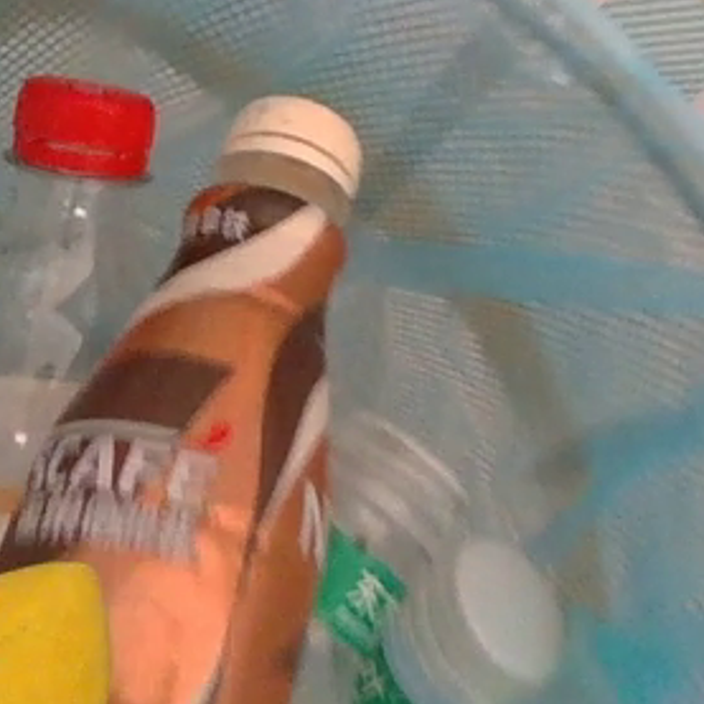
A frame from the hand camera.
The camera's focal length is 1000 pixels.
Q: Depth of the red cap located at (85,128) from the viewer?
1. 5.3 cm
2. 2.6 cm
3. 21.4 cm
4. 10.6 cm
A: 3
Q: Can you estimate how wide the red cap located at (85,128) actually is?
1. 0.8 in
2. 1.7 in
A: 1
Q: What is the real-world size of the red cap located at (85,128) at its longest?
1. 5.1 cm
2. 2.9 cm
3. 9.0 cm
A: 2
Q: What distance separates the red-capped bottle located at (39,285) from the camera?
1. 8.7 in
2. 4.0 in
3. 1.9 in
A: 1
